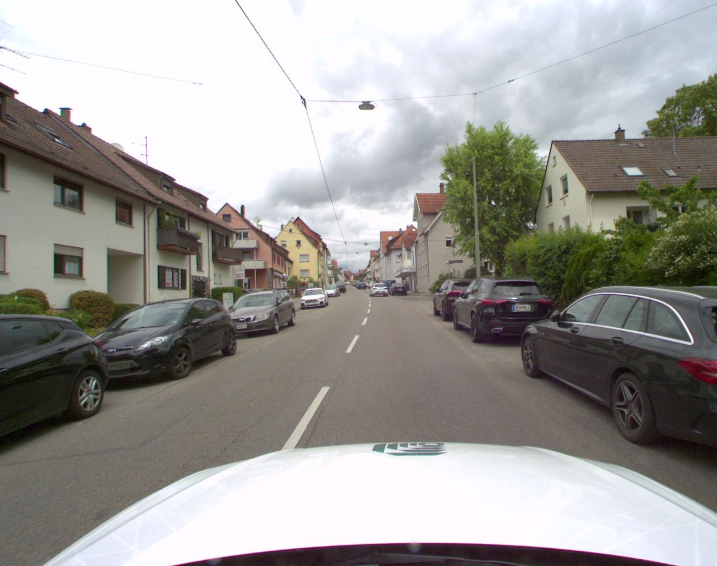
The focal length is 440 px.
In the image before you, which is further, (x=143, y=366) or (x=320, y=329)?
(x=320, y=329)

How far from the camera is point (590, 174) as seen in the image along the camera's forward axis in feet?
86.3

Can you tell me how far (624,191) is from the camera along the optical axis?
82.5 feet

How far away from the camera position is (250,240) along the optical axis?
6162 cm

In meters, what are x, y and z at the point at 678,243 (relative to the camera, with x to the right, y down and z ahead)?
(6.75, -0.81, 8.61)

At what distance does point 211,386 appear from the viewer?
7.16 m

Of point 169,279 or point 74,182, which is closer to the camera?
point 74,182

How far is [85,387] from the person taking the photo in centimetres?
614

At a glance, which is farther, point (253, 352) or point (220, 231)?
point (220, 231)

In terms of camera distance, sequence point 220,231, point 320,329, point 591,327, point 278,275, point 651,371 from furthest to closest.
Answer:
point 278,275 → point 220,231 → point 320,329 → point 591,327 → point 651,371

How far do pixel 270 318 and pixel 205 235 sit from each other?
1947 cm

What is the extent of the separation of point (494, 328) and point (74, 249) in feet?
57.6

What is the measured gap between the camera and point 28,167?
55.8 ft

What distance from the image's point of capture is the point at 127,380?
8.48 m

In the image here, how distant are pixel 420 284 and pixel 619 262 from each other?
150 feet

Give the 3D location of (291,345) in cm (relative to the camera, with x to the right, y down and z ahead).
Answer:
(-160, 153, 1119)

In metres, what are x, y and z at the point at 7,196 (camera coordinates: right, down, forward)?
(-11.65, -2.87, 16.04)

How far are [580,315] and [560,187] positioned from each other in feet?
90.1

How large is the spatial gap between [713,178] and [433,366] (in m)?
28.4

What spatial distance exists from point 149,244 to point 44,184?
7317 millimetres

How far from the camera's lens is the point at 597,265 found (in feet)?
42.6

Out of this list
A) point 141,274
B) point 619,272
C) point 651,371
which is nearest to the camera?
point 651,371

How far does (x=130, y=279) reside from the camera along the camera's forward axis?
24241mm
